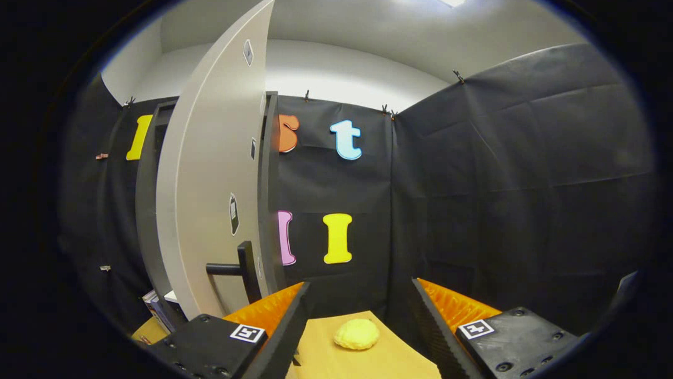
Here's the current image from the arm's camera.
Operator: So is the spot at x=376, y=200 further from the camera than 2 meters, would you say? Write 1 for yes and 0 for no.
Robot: 0
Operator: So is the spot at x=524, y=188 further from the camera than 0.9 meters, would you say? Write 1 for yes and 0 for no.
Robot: 0
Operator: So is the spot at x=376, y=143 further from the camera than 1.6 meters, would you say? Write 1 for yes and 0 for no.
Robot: 0
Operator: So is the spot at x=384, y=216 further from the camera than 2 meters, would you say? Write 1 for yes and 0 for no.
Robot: 0
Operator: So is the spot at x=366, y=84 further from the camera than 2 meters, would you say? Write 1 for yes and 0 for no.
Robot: 0
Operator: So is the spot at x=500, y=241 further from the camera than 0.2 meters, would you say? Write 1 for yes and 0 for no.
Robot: 1
